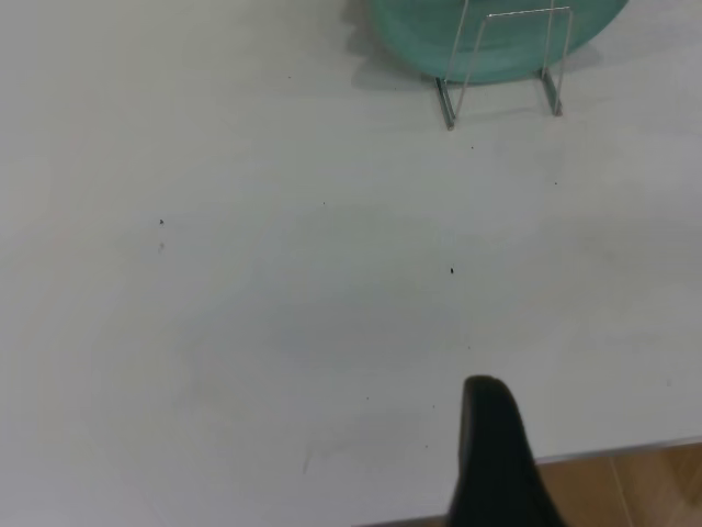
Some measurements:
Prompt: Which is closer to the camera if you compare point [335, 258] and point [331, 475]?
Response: point [331, 475]

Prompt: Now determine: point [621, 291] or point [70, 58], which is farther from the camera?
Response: point [70, 58]

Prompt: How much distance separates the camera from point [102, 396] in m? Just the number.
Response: 0.439

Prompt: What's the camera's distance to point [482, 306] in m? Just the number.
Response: 0.456

